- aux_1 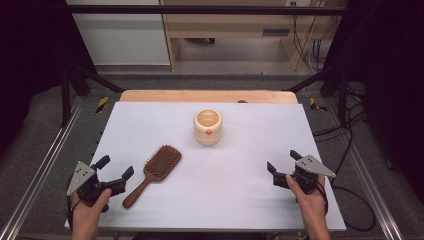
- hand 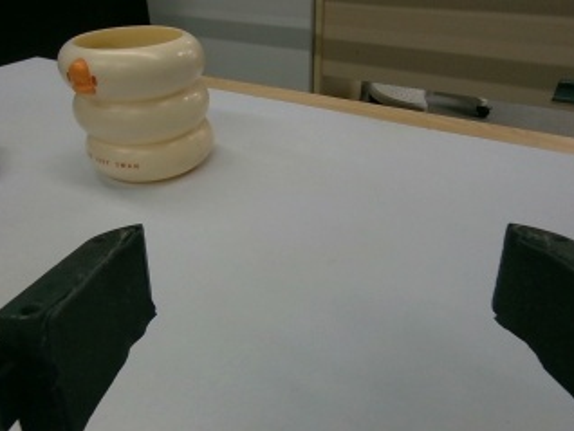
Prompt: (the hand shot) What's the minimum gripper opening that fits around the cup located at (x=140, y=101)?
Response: The width across the cup located at (x=140, y=101) works out to 9.6 cm.

